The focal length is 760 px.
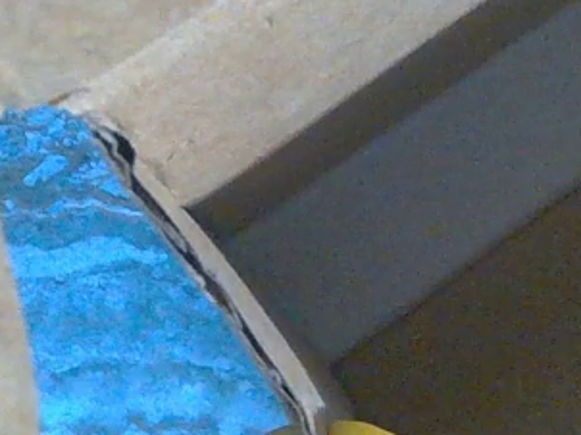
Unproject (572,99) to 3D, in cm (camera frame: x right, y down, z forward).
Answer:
(8.8, -3.7, 23.2)

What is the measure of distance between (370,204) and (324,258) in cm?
2.2

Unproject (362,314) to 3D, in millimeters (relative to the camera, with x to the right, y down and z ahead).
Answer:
(21, 28, 223)

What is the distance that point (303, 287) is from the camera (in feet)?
0.743

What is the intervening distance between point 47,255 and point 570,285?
16.7 cm

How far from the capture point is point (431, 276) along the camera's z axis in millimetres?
223

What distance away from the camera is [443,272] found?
8.78 inches

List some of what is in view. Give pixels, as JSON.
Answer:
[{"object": "box wall", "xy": [264, 339]}]

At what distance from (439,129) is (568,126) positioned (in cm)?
4.0

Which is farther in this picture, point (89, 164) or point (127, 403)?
point (89, 164)

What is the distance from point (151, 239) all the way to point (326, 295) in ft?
0.207

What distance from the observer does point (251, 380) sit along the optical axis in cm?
22.8

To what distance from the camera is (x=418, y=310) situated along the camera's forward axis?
221 millimetres

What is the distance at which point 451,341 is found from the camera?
21.6 cm

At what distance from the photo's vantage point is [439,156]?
0.231 m

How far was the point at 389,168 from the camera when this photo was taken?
232mm

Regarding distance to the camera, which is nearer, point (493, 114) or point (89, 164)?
point (493, 114)

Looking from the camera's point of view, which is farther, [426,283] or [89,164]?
[89,164]
